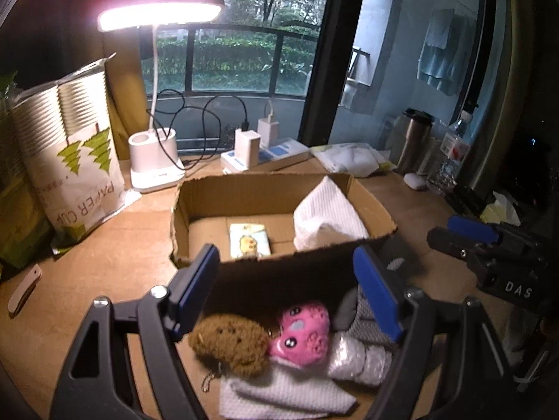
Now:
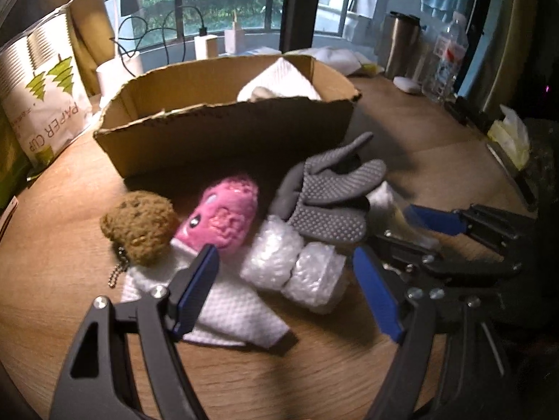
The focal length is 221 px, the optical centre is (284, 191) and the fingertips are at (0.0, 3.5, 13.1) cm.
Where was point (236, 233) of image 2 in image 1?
[323, 349]
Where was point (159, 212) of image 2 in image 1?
[258, 337]
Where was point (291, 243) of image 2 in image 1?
[360, 351]
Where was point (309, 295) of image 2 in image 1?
[376, 380]
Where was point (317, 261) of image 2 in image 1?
[378, 360]
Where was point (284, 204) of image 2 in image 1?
[346, 320]
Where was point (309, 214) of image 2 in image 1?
[364, 326]
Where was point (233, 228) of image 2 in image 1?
[321, 346]
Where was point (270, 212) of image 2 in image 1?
[333, 325]
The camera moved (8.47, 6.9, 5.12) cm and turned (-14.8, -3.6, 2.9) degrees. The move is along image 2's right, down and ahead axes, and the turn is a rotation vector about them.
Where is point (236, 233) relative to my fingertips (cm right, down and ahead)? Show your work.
Match in image 1: (323, 349)
Lens distortion: too large to triangulate
Depth by eye ≈ 13.9 cm
Right of the camera ≈ -3.1 cm
Down from the camera ≈ 2.8 cm
From the fingertips = (right, down, depth) - fingertips = (-3.1, 2.8, 13.9) - (0.0, 3.5, 13.1) = (-3.1, -0.7, 0.8) cm
Would closing now pinch that exact spot? maybe
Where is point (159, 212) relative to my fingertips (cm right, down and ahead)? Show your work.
Match in image 1: (258, 337)
Lens distortion: too large to triangulate
Depth by eye ≈ 14.2 cm
Right of the camera ≈ -9.1 cm
Down from the camera ≈ 1.5 cm
From the fingertips = (right, down, depth) - fingertips = (-9.1, 1.5, 14.2) - (0.0, 3.5, 13.1) = (-9.1, -2.0, 1.1) cm
Would closing now pinch that exact spot? no
